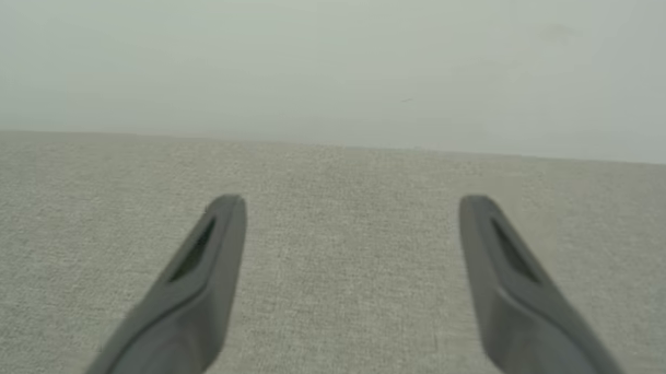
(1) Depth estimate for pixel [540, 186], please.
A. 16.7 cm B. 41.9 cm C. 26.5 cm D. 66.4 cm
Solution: B
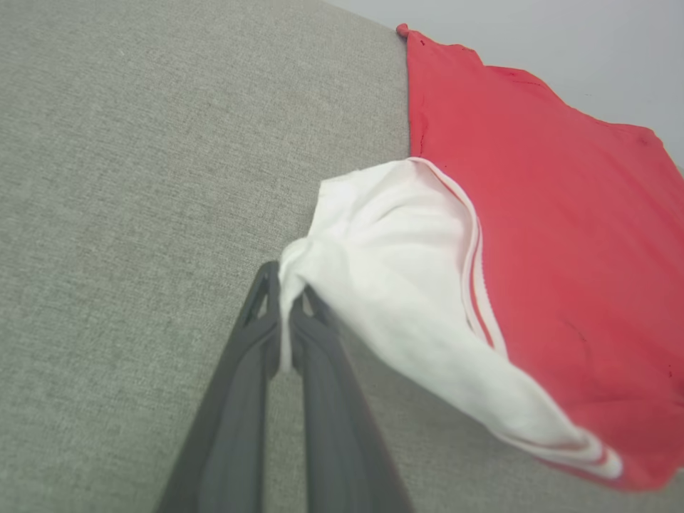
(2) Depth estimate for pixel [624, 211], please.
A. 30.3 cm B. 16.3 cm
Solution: A
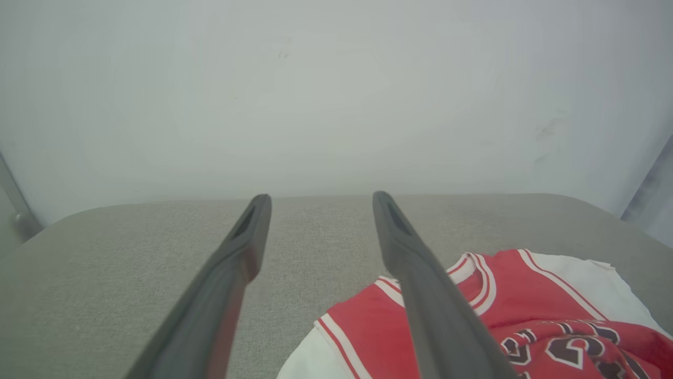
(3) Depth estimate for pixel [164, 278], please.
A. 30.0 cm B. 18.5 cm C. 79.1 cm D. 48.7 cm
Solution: A
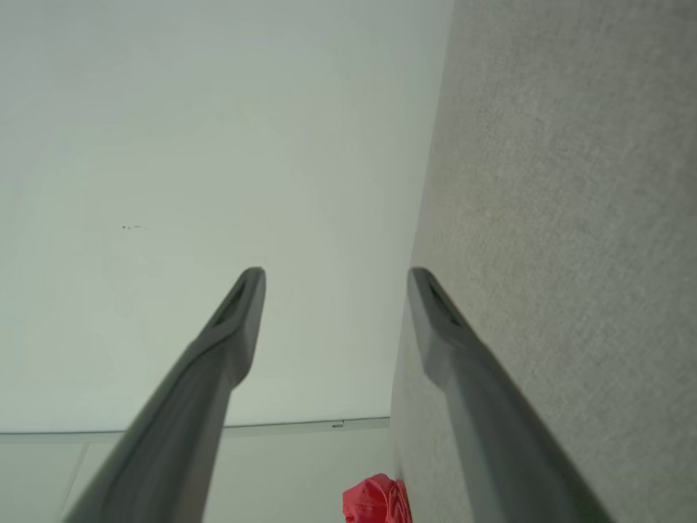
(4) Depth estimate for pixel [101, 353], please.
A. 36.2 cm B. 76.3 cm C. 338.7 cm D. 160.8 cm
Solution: B
